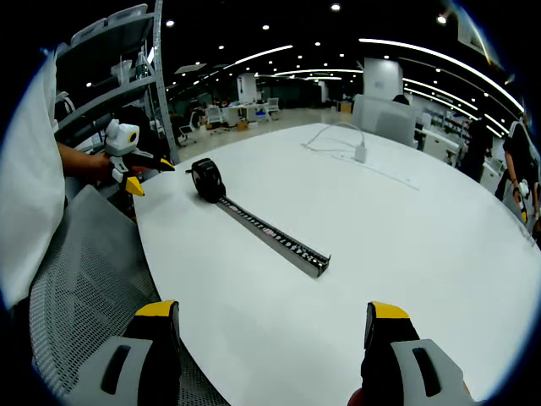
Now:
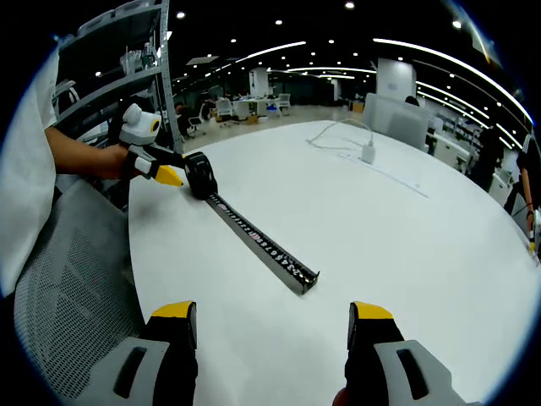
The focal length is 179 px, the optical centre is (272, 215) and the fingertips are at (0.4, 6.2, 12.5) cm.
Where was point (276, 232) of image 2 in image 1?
[287, 226]
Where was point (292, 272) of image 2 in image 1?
[307, 259]
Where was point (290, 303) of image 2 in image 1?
[305, 286]
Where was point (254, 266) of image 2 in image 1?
[269, 258]
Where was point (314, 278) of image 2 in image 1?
[326, 262]
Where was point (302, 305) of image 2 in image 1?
[316, 287]
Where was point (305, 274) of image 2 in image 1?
[318, 259]
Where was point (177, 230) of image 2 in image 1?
[190, 231]
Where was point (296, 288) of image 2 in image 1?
[311, 272]
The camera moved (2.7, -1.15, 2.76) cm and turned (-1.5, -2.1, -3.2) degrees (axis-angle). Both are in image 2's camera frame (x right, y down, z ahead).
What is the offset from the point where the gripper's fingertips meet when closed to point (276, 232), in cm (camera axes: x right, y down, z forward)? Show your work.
In image 1: (287, 226)
Lens distortion: small
Corrected for the turn = (287, 226) rotated by (1.5, 2.1, 3.2) degrees = (293, 222)
Parallax in x = 293 - 276 = 17 px
Pixels from centre = 293 - 272 = 21 px
Depth = (focal length * move right - pixels from centre * move ahead) / parallax = (179 * 2.7 - 21 * 2.76) / 17 = (483.3 - 57.96) / 17 = 425.34 / 17 = 25.0 cm
Right of the camera = (x - centre x) * depth / focal length = (276 - 272) * 25.0 / 179 = 0.6 cm
Down from the camera = (y - centre y) * depth / focal length = (232 - 215) * 25.0 / 179 = 2.4 cm
From the fingertips = (right, down, depth) - fingertips = (0.6, 2.4, 25.0) - (0.4, 6.2, 12.5) = (0.2, -3.8, 12.5) cm
Between the fingers? no
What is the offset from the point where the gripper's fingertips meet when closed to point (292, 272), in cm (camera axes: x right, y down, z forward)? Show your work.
In image 1: (307, 259)
Lens distortion: small
Corrected for the turn = (307, 259) rotated by (1.5, 2.1, 3.2) degrees = (311, 256)
Parallax in x = 311 - 292 = 19 px
Pixels from centre = 311 - 272 = 39 px
Depth = (focal length * move right - pixels from centre * move ahead) / parallax = (179 * 2.7 - 39 * 2.76) / 19 = (483.3 - 107.64) / 19 = 375.66 / 19 = 19.8 cm
Right of the camera ~ 2.4 cm
Down from the camera ~ 6.6 cm
From the fingertips = (right, down, depth) - fingertips = (2.4, 6.6, 19.8) - (0.4, 6.2, 12.5) = (2.0, 0.4, 7.3) cm
Between the fingers? no
